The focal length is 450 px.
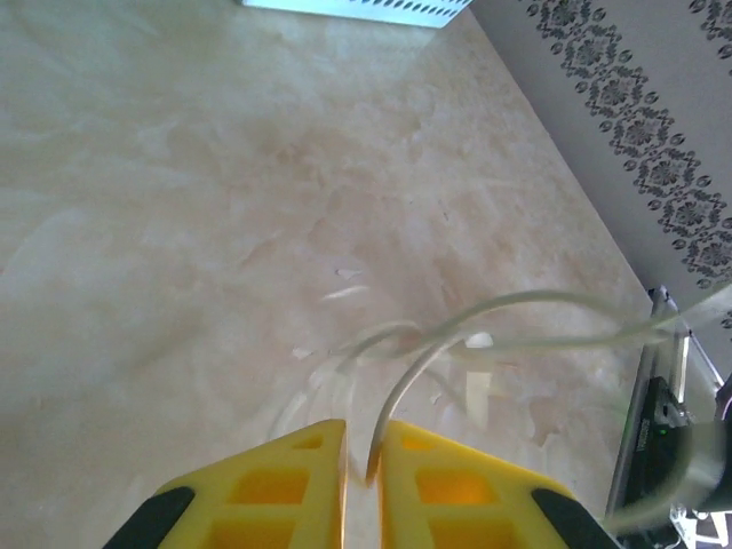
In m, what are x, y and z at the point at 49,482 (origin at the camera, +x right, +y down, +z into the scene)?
(-0.082, 0.054, 0.119)

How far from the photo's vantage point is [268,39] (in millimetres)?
260

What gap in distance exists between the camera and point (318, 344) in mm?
195

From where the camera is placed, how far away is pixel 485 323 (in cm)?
28.6

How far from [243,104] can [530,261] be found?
25.4cm

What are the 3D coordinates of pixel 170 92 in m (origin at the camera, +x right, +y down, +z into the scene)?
(-0.083, -0.083, 0.198)

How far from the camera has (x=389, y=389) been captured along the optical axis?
0.211 metres

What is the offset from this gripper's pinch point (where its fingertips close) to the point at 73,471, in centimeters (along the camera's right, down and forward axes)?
(-7.9, 1.9, 2.9)

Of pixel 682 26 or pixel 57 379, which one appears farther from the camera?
pixel 682 26

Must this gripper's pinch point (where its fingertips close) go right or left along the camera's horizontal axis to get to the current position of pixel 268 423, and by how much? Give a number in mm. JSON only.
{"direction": "left", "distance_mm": 34}

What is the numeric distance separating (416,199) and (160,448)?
21.1 centimetres

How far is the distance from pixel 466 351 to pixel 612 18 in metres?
0.513

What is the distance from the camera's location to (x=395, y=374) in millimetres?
217

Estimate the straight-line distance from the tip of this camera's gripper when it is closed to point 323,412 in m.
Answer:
0.092

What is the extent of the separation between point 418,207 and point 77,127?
190mm

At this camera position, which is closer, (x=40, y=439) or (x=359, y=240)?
(x=40, y=439)

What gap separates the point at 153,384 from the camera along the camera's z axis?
145mm

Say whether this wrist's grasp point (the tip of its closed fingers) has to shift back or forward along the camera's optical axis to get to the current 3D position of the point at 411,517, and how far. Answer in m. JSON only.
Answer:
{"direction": "back", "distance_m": 0.036}

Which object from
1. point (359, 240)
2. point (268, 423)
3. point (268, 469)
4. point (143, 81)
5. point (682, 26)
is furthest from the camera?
point (682, 26)

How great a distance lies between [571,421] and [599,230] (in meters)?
0.301

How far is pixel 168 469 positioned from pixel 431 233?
0.666 ft

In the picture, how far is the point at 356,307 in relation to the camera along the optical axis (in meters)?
0.218

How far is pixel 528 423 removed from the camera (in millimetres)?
272

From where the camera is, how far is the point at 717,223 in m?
0.544

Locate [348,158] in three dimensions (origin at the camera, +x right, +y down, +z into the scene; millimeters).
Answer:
(-6, -70, 263)

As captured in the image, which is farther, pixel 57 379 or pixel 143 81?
pixel 143 81

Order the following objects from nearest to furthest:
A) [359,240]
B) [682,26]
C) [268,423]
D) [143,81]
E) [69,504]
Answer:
[69,504] < [268,423] < [143,81] < [359,240] < [682,26]
